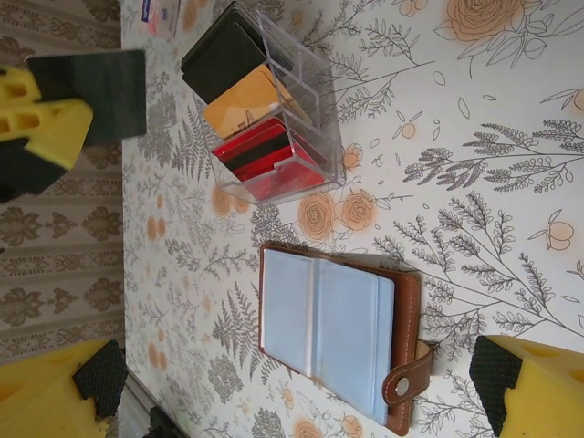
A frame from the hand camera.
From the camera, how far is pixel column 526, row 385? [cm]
about 7.3 cm

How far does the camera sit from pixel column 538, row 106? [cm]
about 17.1 cm

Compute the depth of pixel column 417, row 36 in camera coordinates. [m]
about 0.216 m

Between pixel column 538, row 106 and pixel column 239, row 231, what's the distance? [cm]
about 27.2 cm

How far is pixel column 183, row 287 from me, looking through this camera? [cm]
about 47.3 cm

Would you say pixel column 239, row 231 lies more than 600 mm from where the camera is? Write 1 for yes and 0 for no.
0

